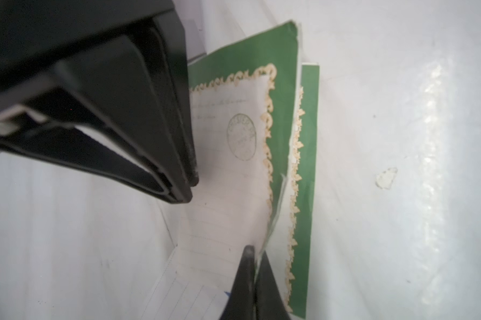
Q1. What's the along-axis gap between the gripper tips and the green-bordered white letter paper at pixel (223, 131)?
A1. 3.3 cm more.

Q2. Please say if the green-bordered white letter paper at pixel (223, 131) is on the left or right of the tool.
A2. Should be left.

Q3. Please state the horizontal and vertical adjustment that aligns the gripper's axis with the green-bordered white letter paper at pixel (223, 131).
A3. Shift 1.8 cm left and 5.3 cm up.

